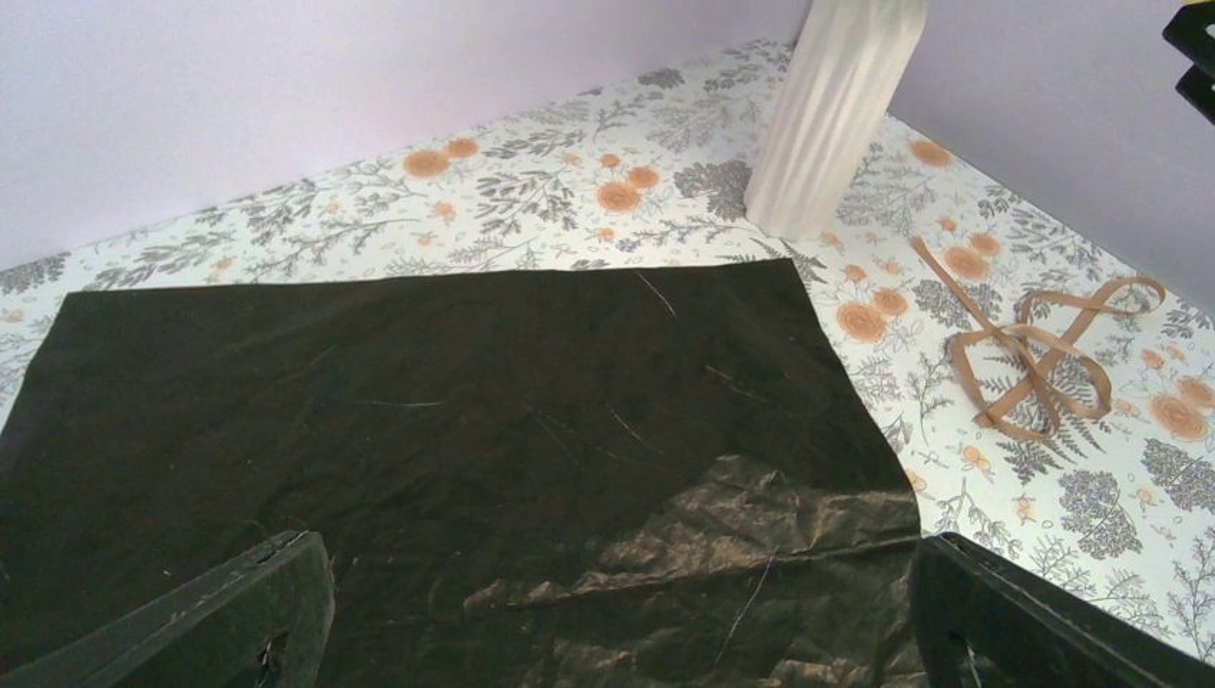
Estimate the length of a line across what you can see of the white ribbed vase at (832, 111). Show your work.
Actual span ≈ 7.6 cm
Opposite edges: (782, 93), (877, 128)
Apparent span = √((877 - 782)² + (128 - 93)²) = 101 px
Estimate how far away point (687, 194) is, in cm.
58.6
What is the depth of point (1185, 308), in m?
0.560
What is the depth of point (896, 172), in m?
0.645
